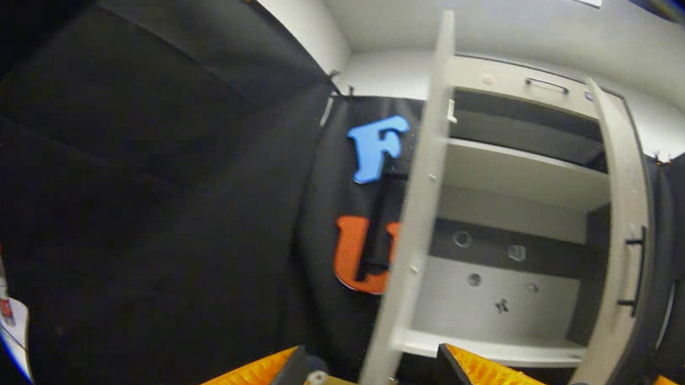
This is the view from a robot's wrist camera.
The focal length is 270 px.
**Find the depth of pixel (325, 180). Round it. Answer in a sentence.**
The camera is 112 centimetres from pixel (325, 180).

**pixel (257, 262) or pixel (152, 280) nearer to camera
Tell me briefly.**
Going with pixel (152, 280).

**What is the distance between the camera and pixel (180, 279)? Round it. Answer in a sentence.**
The depth is 55 centimetres.

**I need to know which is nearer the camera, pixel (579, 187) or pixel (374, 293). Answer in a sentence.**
Pixel (579, 187) is in front.

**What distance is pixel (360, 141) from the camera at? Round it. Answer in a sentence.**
It's roughly 120 centimetres from the lens.

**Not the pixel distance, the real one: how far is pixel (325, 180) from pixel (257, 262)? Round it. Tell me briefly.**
Somewhere around 48 centimetres.

